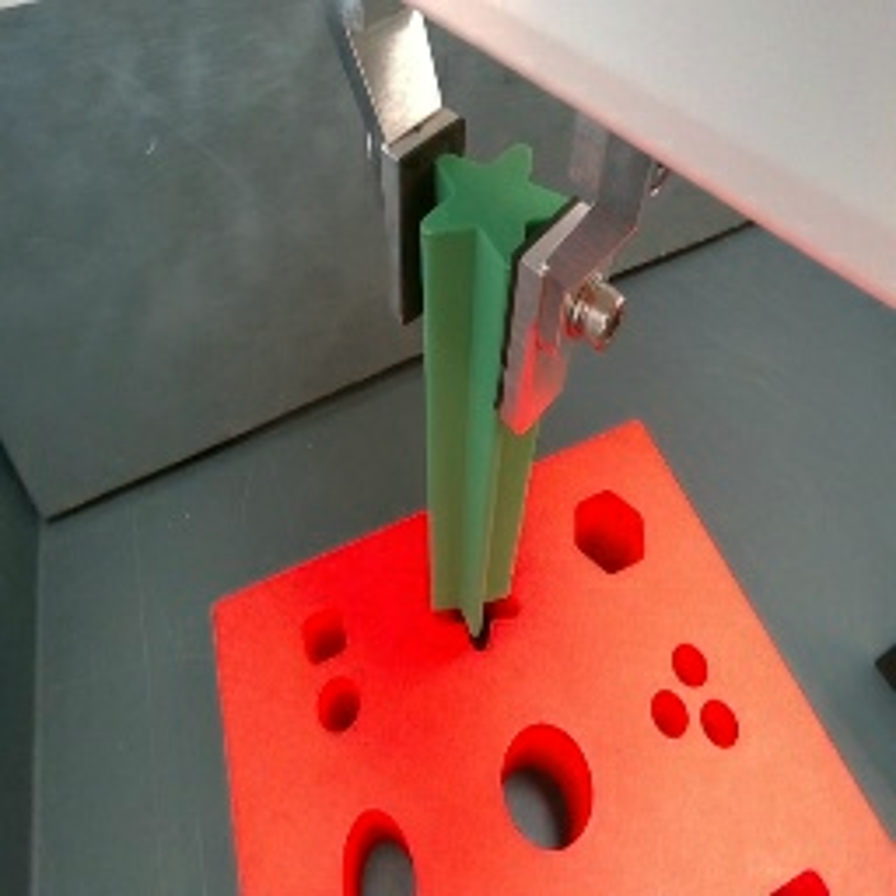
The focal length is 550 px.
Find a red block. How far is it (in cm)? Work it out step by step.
Pixel: (628, 663)
Edge pixels: (218, 659), (778, 659)
Size in pixels = 778 - 218 = 560 px
Actual size ≈ 24.5 cm
Distance from the camera = focal length * actual size / size in pixels = 550 * 24.5 / 560 = 24.1 cm
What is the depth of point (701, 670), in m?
0.239
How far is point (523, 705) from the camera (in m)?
0.230
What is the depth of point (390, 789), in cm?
21.6
